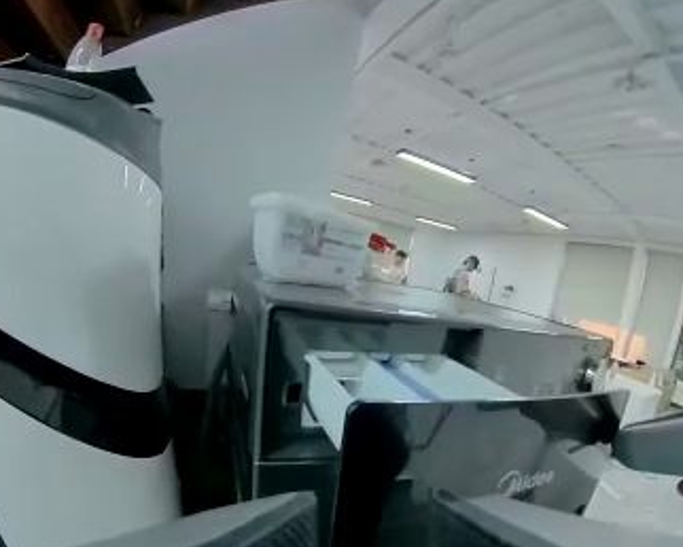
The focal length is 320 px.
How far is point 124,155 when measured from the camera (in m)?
0.34

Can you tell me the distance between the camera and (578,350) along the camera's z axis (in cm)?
37.2

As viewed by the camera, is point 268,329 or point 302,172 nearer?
point 268,329

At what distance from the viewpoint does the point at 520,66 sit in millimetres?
2056

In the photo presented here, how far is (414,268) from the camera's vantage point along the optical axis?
5.59 meters

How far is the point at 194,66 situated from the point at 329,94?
70.9 cm

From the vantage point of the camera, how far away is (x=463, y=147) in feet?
12.00

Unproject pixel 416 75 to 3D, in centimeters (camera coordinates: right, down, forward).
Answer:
(58.5, -168.3, 252.0)

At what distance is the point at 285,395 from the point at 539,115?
338.1cm

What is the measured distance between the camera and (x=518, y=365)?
31.6 cm

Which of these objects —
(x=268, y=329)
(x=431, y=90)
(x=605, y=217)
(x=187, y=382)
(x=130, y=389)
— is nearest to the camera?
(x=268, y=329)

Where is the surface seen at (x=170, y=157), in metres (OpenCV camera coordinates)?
(-0.777, -0.547, 1.407)

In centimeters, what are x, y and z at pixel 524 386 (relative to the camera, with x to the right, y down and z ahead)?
(21.5, 12.7, 32.1)

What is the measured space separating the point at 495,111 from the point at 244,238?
2654 millimetres

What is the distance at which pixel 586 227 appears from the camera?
15.523ft

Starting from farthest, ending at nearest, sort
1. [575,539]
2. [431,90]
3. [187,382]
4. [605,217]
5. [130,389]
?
[605,217]
[431,90]
[187,382]
[130,389]
[575,539]

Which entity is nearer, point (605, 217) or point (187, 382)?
point (187, 382)

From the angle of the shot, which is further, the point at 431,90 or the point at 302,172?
the point at 431,90

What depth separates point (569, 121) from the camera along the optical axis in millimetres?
2481

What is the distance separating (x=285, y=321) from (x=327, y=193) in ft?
5.39

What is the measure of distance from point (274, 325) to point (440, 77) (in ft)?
9.87

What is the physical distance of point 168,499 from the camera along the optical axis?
389 millimetres

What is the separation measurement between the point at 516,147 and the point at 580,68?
1.45m
